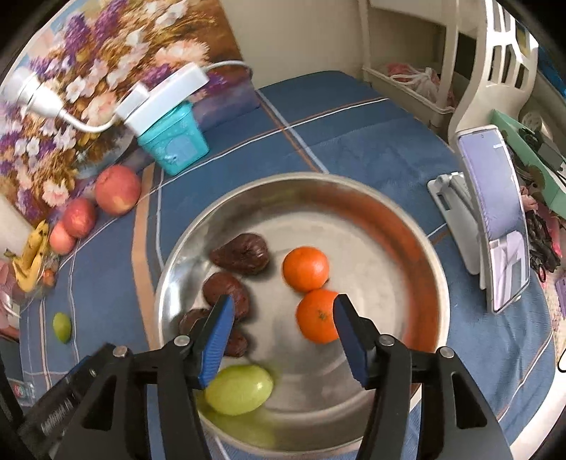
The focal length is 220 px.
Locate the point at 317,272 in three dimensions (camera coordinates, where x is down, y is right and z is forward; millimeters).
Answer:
(21, 25, 148)

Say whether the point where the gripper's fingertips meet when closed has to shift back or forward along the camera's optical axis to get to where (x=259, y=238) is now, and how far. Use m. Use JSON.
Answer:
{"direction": "forward", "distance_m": 0.041}

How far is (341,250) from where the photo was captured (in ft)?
0.580

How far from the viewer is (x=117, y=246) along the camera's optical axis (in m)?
0.234

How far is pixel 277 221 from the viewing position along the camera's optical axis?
0.644ft

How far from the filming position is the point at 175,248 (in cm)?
17.6

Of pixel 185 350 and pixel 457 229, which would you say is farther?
pixel 457 229

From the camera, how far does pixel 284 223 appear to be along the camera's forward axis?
195mm

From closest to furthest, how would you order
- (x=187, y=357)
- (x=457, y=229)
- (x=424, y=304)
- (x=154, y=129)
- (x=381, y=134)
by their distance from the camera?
(x=187, y=357) → (x=424, y=304) → (x=457, y=229) → (x=154, y=129) → (x=381, y=134)

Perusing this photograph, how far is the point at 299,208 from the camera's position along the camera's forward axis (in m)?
0.192

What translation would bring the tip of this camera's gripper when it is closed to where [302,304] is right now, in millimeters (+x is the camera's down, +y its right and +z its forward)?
(5, 13, 13)

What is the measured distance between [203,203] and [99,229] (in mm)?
221

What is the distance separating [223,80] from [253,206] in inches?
8.87

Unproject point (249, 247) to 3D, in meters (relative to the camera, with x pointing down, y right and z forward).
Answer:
(0.004, -0.024, 0.164)

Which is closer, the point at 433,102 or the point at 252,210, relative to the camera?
the point at 252,210

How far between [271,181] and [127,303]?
0.684ft

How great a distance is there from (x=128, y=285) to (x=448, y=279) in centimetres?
32.8

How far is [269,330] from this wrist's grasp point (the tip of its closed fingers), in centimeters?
4.9

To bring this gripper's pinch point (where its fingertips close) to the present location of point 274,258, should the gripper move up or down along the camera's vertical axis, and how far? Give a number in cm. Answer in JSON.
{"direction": "up", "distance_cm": 2.3}

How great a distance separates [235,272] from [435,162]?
247 millimetres

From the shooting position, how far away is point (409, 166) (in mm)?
199

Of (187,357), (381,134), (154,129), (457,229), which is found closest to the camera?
(187,357)

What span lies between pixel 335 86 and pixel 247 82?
6.07 inches

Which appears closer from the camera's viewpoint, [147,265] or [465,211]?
[465,211]

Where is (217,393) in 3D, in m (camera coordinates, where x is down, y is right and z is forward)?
(0.104, -0.045, 0.119)

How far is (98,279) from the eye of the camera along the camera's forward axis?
0.724ft

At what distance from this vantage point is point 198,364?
0.063 metres
